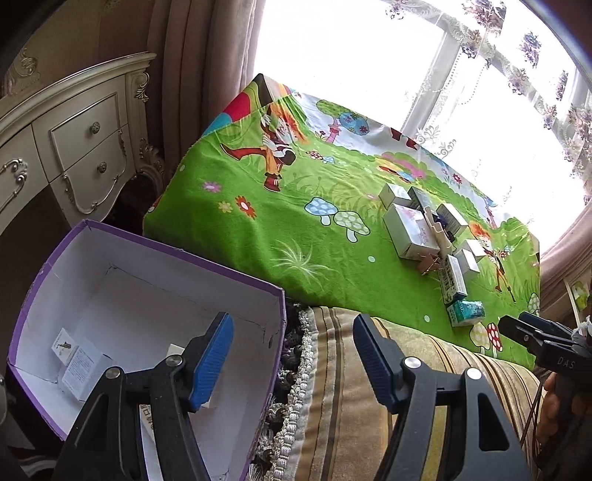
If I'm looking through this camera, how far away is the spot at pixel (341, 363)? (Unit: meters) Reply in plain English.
The distance from the camera to the spot at pixel (341, 363) is 0.157 m.
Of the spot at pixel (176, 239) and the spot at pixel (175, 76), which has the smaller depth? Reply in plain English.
Depth-wise, of the spot at pixel (176, 239) and the spot at pixel (175, 76), the nearer is the spot at pixel (176, 239).
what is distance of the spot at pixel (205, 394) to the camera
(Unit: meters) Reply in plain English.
The z-distance from the camera to the spot at pixel (205, 394) is 0.069 m.
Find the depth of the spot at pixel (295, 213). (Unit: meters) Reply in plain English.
The distance from the camera to the spot at pixel (295, 213) is 0.303 m.
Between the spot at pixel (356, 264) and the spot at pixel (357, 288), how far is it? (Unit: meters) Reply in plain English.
Taking depth into account, the spot at pixel (357, 288) and the spot at pixel (356, 264) are 0.035 m apart.
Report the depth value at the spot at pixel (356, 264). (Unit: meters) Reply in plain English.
From the viewpoint of this photo, the spot at pixel (356, 264) is 0.277 m away.
